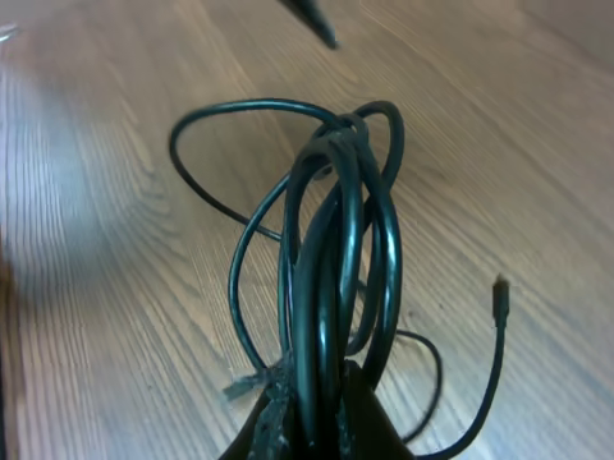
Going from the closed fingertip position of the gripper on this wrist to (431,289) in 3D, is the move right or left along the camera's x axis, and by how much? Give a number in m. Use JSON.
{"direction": "right", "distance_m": 0.111}

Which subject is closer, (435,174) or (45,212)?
(435,174)

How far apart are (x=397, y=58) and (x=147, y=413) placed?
50.4 centimetres

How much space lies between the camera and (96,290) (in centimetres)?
45.1

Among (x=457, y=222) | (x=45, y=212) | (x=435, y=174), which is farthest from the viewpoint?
(x=45, y=212)

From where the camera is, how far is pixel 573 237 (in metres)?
0.380

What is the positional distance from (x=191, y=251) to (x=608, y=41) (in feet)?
1.771

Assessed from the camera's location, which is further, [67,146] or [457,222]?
[67,146]

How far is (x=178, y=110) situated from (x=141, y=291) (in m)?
0.264

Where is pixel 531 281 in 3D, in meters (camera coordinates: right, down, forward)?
(0.205, 0.047, 0.366)

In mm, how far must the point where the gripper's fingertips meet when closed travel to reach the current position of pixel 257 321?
312

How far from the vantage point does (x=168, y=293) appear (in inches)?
17.03

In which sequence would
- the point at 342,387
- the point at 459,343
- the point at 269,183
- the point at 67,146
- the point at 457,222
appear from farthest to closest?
the point at 67,146
the point at 269,183
the point at 457,222
the point at 459,343
the point at 342,387

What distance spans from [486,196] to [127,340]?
15.28 inches

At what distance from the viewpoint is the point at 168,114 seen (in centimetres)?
57.5

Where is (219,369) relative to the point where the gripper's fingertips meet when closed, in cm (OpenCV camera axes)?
(-8.4, 9.2, 28.7)

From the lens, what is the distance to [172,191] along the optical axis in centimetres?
50.2

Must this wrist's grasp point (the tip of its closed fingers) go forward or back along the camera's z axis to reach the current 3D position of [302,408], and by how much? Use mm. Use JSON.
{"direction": "back", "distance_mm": 25}

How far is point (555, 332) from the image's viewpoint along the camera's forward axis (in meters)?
0.341

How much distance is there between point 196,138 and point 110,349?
26.9 cm

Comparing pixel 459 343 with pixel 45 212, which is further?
pixel 45 212

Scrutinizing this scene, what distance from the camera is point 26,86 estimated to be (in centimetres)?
67.3

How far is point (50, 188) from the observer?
1.785 feet

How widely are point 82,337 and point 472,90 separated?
0.515m

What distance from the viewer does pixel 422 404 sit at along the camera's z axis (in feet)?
1.095

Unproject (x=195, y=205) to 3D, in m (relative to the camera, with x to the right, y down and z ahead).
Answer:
(-0.127, -0.029, 0.484)

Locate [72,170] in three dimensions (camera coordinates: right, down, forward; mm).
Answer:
(-303, -77, 554)
